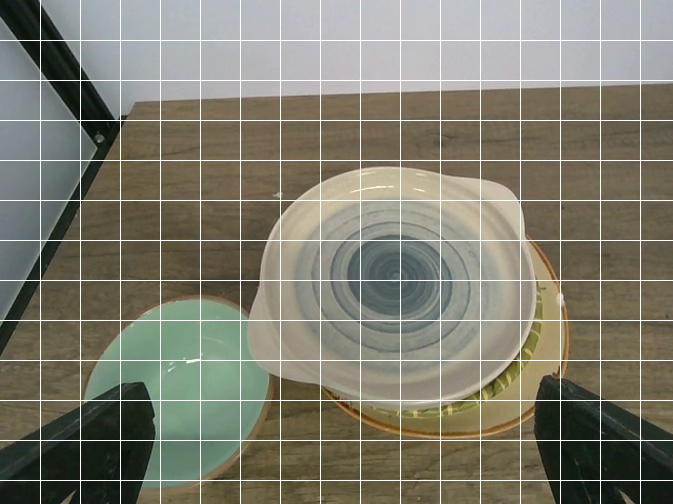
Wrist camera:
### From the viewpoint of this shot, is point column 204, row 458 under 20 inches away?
yes

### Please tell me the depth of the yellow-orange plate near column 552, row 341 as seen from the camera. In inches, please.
10.9

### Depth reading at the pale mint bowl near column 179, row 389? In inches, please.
11.3

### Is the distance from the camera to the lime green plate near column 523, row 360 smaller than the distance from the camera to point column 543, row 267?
yes

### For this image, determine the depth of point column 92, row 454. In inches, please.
2.9

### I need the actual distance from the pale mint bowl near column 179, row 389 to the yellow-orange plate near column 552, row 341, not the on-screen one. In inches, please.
10.2

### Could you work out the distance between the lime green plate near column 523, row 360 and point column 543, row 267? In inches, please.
3.5

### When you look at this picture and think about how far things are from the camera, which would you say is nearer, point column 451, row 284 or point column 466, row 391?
point column 466, row 391

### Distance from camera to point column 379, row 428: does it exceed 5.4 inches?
yes

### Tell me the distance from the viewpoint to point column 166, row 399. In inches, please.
11.2

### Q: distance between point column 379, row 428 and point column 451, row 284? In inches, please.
4.3

